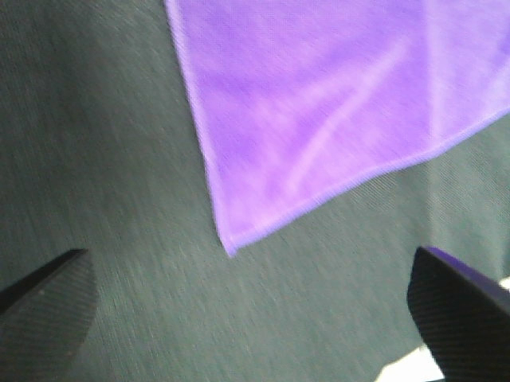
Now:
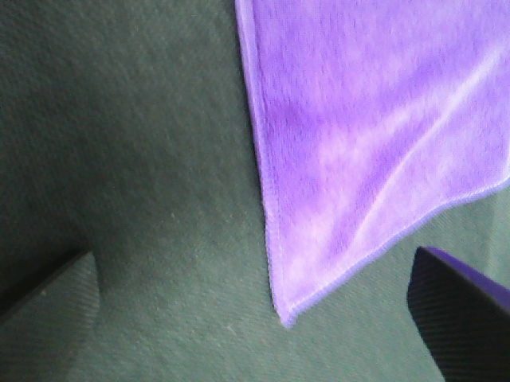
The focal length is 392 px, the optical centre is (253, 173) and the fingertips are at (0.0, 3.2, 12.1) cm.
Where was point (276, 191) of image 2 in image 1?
[212, 142]
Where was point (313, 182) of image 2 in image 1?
[243, 137]
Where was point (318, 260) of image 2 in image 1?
[254, 203]
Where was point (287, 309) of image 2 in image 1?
[229, 239]
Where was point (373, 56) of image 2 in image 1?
[286, 44]
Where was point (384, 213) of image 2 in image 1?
[313, 170]
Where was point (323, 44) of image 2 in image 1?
[242, 34]
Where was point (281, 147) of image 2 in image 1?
[212, 107]
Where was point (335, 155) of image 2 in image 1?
[260, 117]
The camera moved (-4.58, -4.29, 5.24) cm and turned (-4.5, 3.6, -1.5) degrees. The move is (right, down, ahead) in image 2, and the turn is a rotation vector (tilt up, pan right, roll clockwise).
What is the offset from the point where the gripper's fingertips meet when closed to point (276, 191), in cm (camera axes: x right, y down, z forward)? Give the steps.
In image 1: (212, 142)
Lens distortion: small
Corrected for the turn = (212, 142) rotated by (4.5, -3.6, 1.5) degrees = (188, 109)
Disparity in x = 188 - 276 = -88 px
Pixels from centre = 188 - 253 = -65 px
Depth = (focal length · move right - pixels from centre · move ahead) / disparity = (392 · (-4.58) - (-65) · 5.24) / (-88) = (-1795.36 - (-340.6)) / (-88) = -1454.76 / (-88) = 16.5 cm
Right of the camera = (x - centre x) · depth / focal length = (276 - 253) · 16.5 / 392 = 1.0 cm
Down from the camera = (y - centre y) · depth / focal length = (191 - 173) · 16.5 / 392 = 0.8 cm
Offset = (right, down, depth) - fingertips = (1.0, 0.8, 16.5) - (0.0, 3.2, 12.1) = (1.0, -2.4, 4.4) cm
Is that point where the fingertips would close? no
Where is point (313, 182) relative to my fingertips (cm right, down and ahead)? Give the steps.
In image 1: (243, 137)
Lens distortion: small
Corrected for the turn = (243, 137) rotated by (4.5, -3.6, 1.5) degrees = (219, 105)
Disparity in x = 219 - 313 = -94 px
Pixels from centre = 219 - 253 = -34 px
Depth = (focal length · move right - pixels from centre · move ahead) / disparity = (392 · (-4.58) - (-34) · 5.24) / (-94) = (-1795.36 - (-178.16)) / (-94) = -1617.2 / (-94) = 17.2 cm
Right of the camera = (x - centre x) · depth / focal length = (313 - 253) · 17.2 / 392 = 2.6 cm
Down from the camera = (y - centre y) · depth / focal length = (182 - 173) · 17.2 / 392 = 0.4 cm
Offset = (right, down, depth) - fingertips = (2.6, 0.4, 17.2) - (0.0, 3.2, 12.1) = (2.6, -2.8, 5.1) cm
Is that point where the fingertips would close? no
